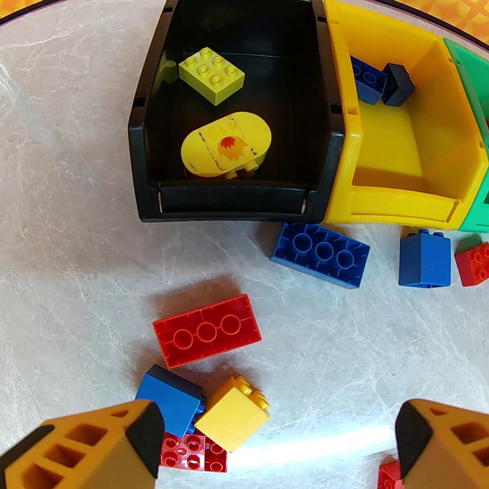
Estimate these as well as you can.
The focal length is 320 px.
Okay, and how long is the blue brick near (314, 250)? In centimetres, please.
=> close to 6.4 cm
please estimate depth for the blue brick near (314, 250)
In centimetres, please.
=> The camera is 21.5 cm from the blue brick near (314, 250).
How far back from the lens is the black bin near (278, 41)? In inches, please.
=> About 9.2 in from the camera.
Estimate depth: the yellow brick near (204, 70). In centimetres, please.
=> Depth: 21.9 cm.
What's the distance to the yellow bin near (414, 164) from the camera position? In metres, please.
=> I'd estimate 0.262 m.
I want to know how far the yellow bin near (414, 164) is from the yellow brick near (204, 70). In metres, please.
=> Approximately 0.200 m.
